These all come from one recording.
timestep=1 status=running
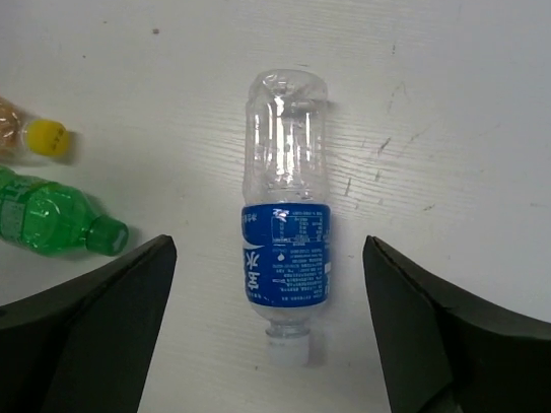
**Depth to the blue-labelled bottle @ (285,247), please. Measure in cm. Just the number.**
26.5

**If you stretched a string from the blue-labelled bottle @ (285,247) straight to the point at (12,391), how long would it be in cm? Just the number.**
20.7

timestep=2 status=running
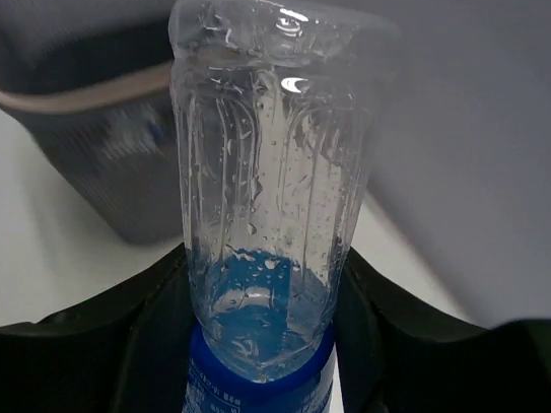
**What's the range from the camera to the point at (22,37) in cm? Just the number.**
43.2

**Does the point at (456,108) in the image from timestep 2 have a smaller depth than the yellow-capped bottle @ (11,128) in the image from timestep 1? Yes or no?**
No

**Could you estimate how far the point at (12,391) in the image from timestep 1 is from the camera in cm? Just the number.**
6.4

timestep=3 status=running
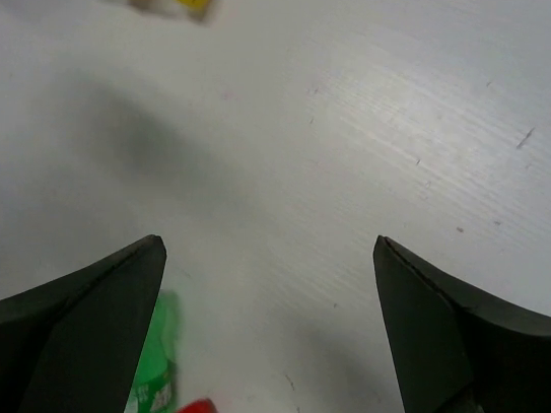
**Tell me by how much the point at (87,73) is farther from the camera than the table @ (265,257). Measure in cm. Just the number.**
7.8

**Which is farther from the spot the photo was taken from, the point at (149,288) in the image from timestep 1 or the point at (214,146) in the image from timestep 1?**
point at (214,146) in the image from timestep 1

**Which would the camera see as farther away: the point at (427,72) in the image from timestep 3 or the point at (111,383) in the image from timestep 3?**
point at (427,72) in the image from timestep 3

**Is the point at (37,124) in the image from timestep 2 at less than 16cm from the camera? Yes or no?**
No

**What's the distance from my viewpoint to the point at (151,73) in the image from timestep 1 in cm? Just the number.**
36.6

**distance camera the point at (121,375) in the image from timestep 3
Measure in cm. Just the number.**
11.4

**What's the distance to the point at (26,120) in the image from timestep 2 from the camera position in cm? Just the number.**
30.0

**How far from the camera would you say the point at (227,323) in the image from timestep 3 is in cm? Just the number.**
31.5

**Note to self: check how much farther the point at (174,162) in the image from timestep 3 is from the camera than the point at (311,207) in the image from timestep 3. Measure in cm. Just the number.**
4.8

